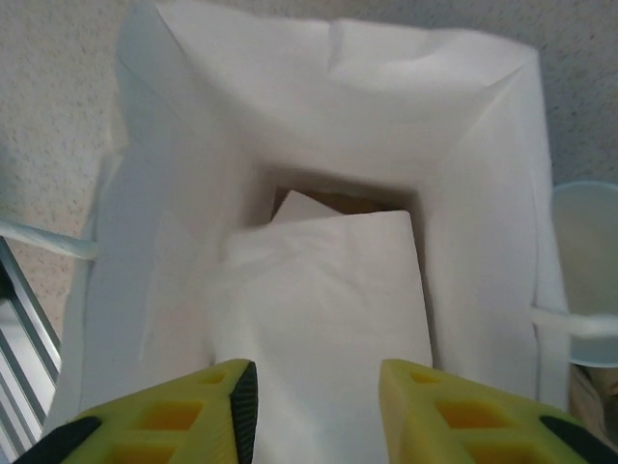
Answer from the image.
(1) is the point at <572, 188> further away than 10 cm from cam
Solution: Yes
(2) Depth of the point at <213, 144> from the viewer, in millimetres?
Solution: 171
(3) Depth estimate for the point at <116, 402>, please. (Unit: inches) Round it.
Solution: 3
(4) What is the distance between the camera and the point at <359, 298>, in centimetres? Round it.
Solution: 19
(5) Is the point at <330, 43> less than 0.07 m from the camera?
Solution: No
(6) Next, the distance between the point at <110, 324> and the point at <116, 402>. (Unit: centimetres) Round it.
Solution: 6
